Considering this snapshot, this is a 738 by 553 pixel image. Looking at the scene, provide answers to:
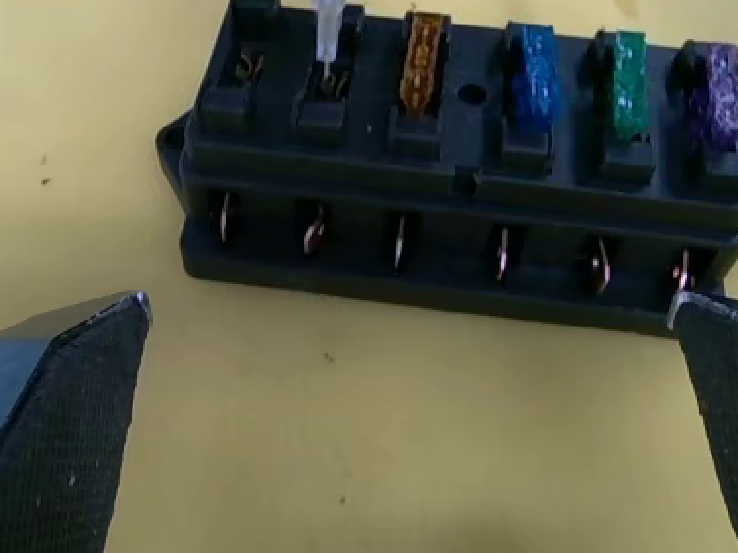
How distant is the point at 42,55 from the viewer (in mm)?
169

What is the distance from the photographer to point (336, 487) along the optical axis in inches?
4.70

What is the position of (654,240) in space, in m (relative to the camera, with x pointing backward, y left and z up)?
(-0.128, -0.047, 0.006)

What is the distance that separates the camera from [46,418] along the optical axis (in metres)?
0.07

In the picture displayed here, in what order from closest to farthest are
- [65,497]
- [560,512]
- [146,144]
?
1. [65,497]
2. [560,512]
3. [146,144]

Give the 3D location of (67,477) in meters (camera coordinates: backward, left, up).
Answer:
(-0.074, 0.029, -0.019)

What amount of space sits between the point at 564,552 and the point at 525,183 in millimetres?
56

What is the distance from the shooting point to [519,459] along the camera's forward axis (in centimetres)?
12.4

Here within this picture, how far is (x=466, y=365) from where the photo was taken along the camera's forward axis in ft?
0.44

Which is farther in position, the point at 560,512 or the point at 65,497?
the point at 560,512

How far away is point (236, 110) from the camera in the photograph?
0.399ft

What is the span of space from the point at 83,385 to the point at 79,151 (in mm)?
91

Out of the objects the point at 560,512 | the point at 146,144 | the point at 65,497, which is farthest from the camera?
the point at 146,144

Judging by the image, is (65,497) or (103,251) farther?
(103,251)

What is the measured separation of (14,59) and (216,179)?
7.5 centimetres

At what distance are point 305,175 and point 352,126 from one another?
0.01 meters

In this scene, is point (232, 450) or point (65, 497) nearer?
point (65, 497)

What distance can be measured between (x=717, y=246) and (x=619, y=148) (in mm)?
23

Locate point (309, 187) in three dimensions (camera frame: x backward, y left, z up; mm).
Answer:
(-127, 10, 15)

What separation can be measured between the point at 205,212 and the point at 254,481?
0.05 m

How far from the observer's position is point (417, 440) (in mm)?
126

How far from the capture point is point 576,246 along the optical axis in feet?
0.44

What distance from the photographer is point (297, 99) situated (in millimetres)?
128
